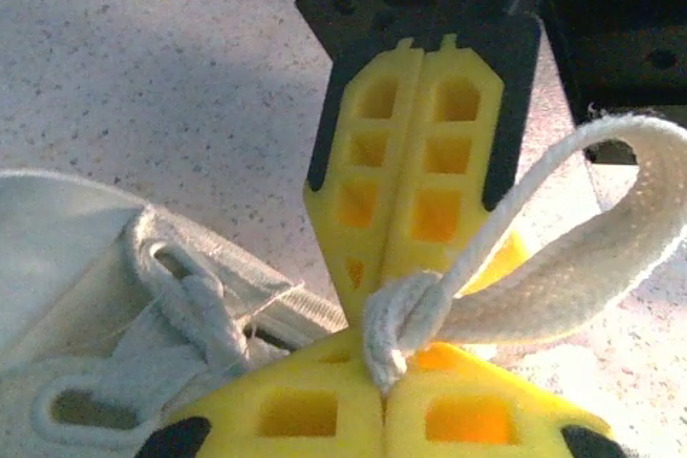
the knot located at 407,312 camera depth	7.3 centimetres
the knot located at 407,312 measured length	1.5 centimetres
